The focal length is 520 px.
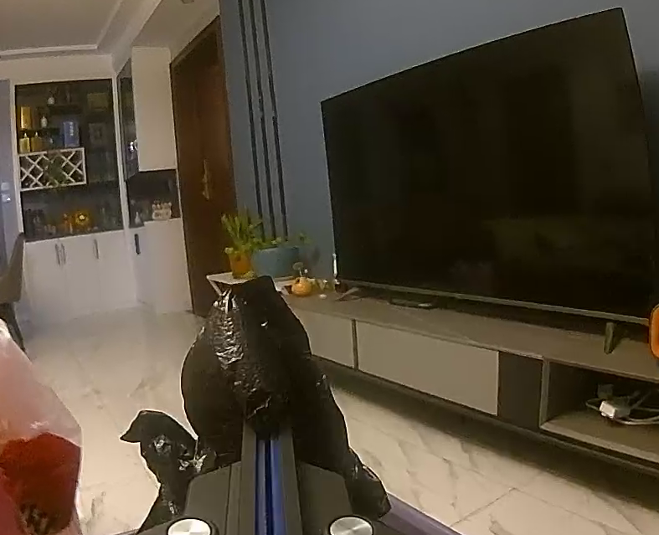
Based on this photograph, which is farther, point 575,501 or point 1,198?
point 1,198

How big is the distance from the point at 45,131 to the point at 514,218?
459.6 centimetres

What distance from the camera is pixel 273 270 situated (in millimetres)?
2702

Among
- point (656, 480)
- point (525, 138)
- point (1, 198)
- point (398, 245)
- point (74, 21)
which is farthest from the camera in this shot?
point (1, 198)

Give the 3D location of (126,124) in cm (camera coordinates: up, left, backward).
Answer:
(142.8, 193.3, -464.0)

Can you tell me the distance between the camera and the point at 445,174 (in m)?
1.765

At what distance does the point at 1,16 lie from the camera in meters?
3.173

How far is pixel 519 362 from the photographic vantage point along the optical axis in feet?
4.237

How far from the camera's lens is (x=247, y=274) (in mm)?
2861

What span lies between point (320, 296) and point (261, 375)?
224.1 cm

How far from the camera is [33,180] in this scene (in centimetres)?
442.1

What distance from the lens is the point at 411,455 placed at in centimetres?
155.6

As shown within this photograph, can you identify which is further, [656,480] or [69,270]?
[69,270]

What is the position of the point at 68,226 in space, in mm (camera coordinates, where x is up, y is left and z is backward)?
(439, 2541, -4613)

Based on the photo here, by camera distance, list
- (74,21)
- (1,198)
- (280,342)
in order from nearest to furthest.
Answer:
(280,342), (74,21), (1,198)

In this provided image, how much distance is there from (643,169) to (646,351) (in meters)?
0.456

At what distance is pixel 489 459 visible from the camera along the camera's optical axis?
4.804 feet

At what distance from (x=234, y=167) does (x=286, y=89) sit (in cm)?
87.8

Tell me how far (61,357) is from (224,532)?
3564mm

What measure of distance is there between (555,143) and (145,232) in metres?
3.969

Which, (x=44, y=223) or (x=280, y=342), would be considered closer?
(x=280, y=342)

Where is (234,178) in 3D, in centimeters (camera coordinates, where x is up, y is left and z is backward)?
(62.9, 65.5, -356.5)

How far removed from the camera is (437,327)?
1.625 metres
